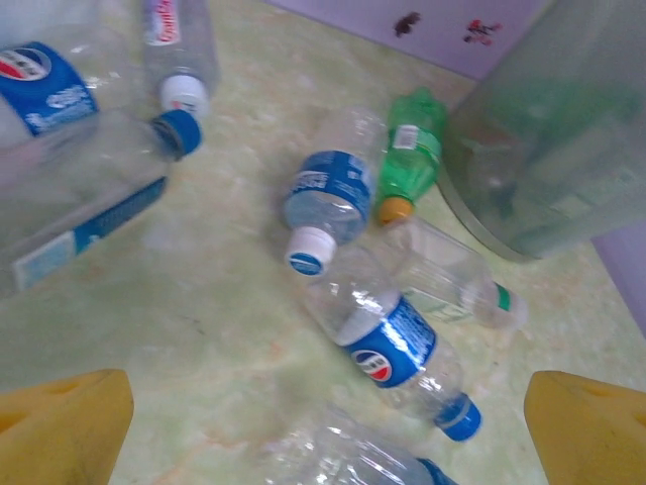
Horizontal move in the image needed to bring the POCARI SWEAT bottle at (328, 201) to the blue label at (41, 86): left.
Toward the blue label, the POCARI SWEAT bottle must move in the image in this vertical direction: up.
